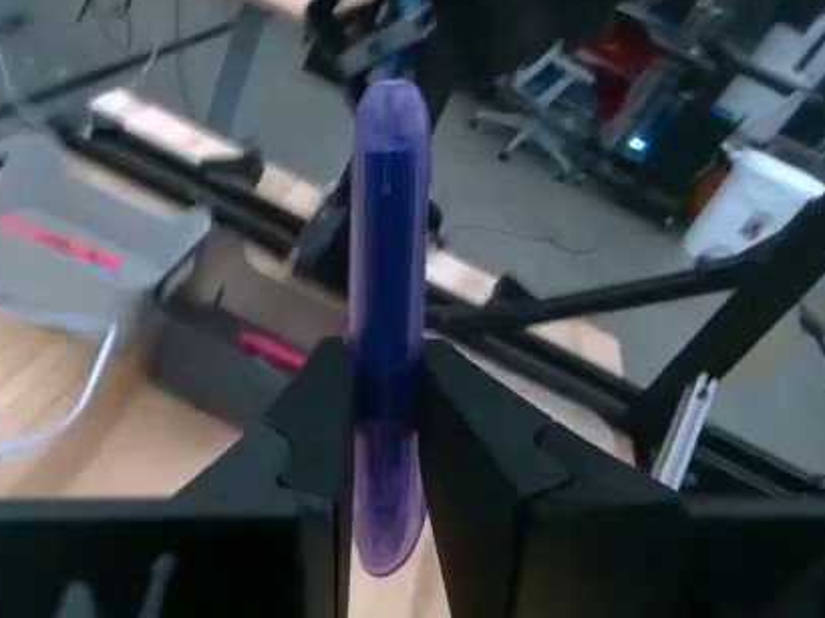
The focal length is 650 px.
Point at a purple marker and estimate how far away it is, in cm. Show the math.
Position in the image: (393, 123)
Edge pixels: (348, 327), (423, 328)
Apparent size = sqrt((423 - 348)^2 + (328 - 327)^2) = 75 px
True size: about 1.1 cm
Depth = focal length * true size / apparent size = 650 * 1.1 / 75 = 9.5 cm
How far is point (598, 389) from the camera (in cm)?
73.3
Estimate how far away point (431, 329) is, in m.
0.713
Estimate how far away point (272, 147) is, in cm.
280.3
